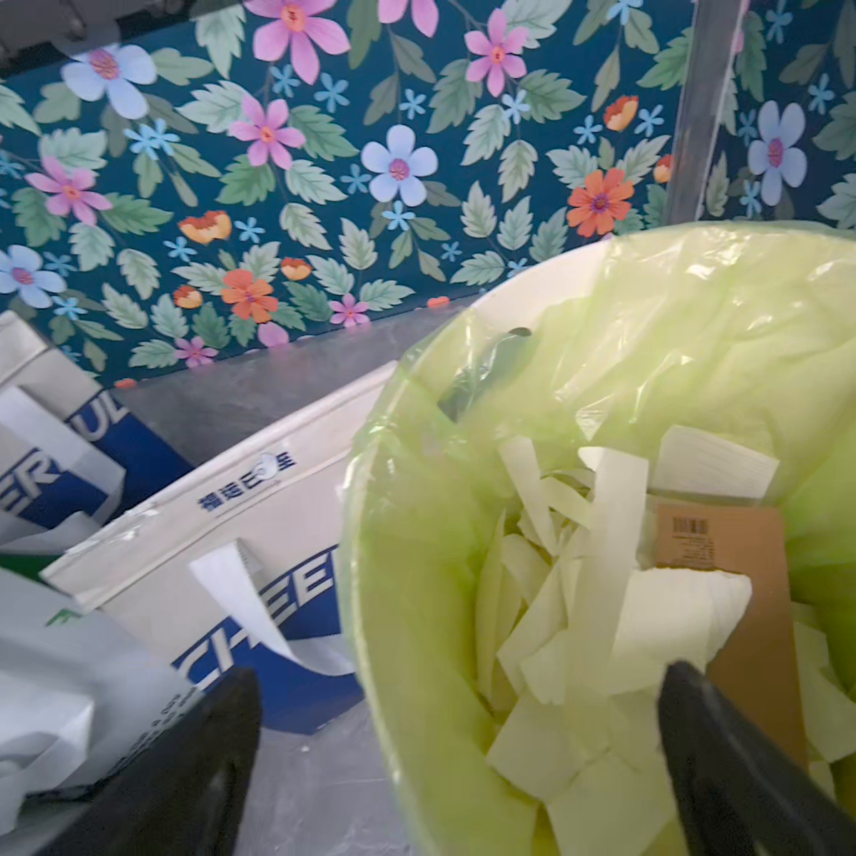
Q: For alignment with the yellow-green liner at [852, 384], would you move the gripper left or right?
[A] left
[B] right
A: B
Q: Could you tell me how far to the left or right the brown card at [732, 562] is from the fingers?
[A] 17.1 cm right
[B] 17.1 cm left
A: A
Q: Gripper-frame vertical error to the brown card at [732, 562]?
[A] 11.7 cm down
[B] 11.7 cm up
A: A
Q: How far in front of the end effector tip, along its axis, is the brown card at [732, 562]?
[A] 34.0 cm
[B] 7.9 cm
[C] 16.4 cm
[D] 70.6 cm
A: C
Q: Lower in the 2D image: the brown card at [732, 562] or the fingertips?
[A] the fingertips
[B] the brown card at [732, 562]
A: A
